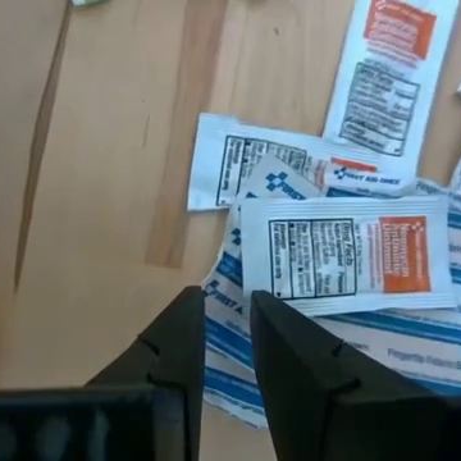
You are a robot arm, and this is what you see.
Operator: How far into the scene is the orange-printed packet at (346,254), counting from the camera?
[A] 254 millimetres [B] 119 millimetres
Robot: B
Operator: Hey, how wide's the orange-printed packet at (346,254)?
[A] 33 millimetres [B] 67 millimetres [C] 16 millimetres [D] 8 millimetres
Robot: A
